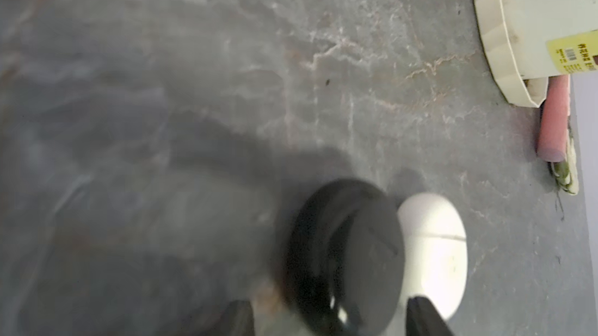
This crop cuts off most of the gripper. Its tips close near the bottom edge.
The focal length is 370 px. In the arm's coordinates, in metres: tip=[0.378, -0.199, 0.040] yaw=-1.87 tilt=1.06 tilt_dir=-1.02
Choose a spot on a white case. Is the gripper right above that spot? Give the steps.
White case: pixel (435, 252)
Where the gripper would land: (268, 308)
Error right in the picture ≈ 0.071 m
Error up in the picture ≈ 0.011 m
Picture right, in the arm's axes = (cos(yaw), sin(yaw)) = (cos(-1.87), sin(-1.87)) = (-0.295, -0.956)
Picture up, in the arm's axes = (-sin(yaw), cos(yaw)) = (0.956, -0.295)
Move = error right * picture right + error up * picture up = 0.071 * (-0.295, -0.956) + 0.011 * (0.956, -0.295) = (-0.010, -0.071) m
New position = tip + move = (0.378, -0.199) + (-0.010, -0.071) = (0.368, -0.270) m
Length of the move = sqrt((-0.010)^2 + (-0.071)^2) = 0.072 m
Lined up (within 0.02 m)? 0.072 >= 0.02, so no
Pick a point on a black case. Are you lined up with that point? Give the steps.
Black case: pixel (345, 260)
Where the gripper would land: (268, 308)
Error right in the picture ≈ 0.013 m
Error up in the picture ≈ 0.013 m
Picture right, in the arm's axes = (cos(yaw), sin(yaw)) = (cos(-1.87), sin(-1.87)) = (-0.295, -0.956)
Picture up, in the arm's axes = (-sin(yaw), cos(yaw)) = (0.956, -0.295)
Move = error right * picture right + error up * picture up = 0.013 * (-0.295, -0.956) + 0.013 * (0.956, -0.295) = (0.009, -0.016) m
New position = tip + move = (0.378, -0.199) + (0.009, -0.016) = (0.387, -0.215) m
Length of the move = sqrt(0.009^2 + (-0.016)^2) = 0.018 m
Lined up (within 0.02 m)? 0.018 < 0.02, so yes
